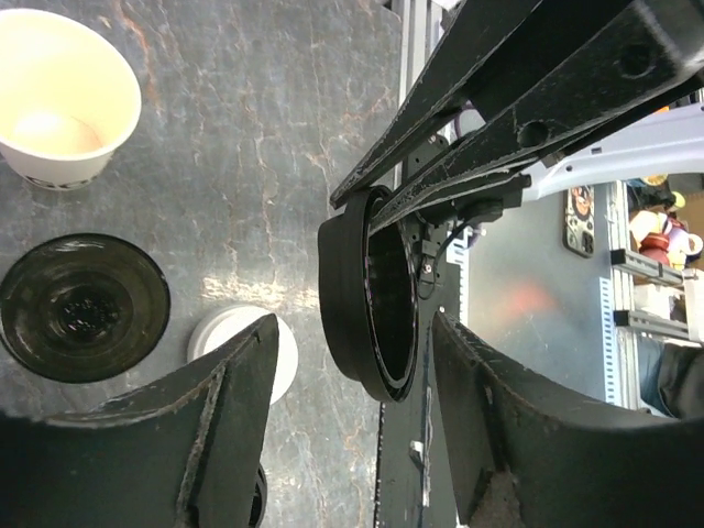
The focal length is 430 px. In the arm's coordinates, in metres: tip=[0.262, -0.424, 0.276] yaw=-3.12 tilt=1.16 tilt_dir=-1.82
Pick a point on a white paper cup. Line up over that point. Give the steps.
White paper cup: at (69, 88)
Where the gripper would land: (353, 319)
Error right in the picture ≈ -0.108 m
Error up in the picture ≈ 0.165 m
Picture right, in the arm's axes = (cos(yaw), sin(yaw)) = (cos(-3.12), sin(-3.12)) = (-1.000, -0.022)
Picture up, in the arm's axes = (-sin(yaw), cos(yaw)) = (0.022, -1.000)
Move = error right * picture right + error up * picture up = -0.108 * (-1.000, -0.022) + 0.165 * (0.022, -1.000) = (0.112, -0.163) m
Goal = tip + move = (0.262, -0.424) + (0.112, -0.163) = (0.374, -0.587) m
Distance to move = sqrt(0.112^2 + (-0.163)^2) = 0.198 m
Lined up before moving (within 0.02 m)? 0.198 >= 0.02, so no
